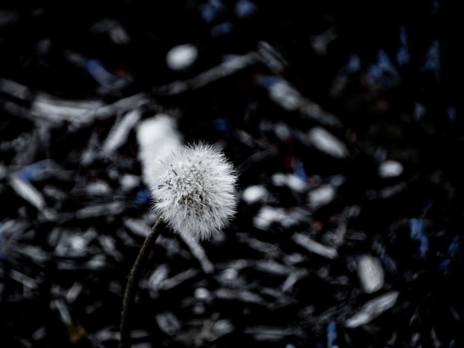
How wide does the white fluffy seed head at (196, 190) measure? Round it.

Roughly 0.03 m.

